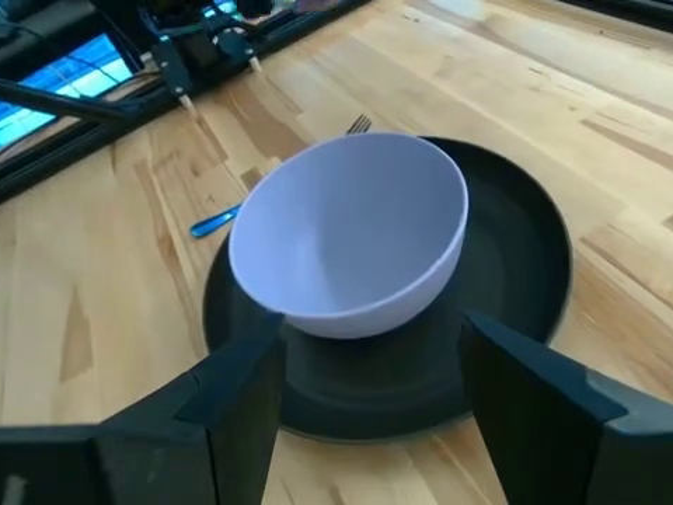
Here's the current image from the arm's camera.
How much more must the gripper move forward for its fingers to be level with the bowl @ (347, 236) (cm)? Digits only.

24.0

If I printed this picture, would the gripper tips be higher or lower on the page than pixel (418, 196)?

lower

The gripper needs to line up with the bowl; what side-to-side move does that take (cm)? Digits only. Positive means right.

-0.3

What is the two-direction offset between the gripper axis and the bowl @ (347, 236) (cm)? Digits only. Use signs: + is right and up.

[-0.3, -5.5]

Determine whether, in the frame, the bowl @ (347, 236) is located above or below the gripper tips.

above

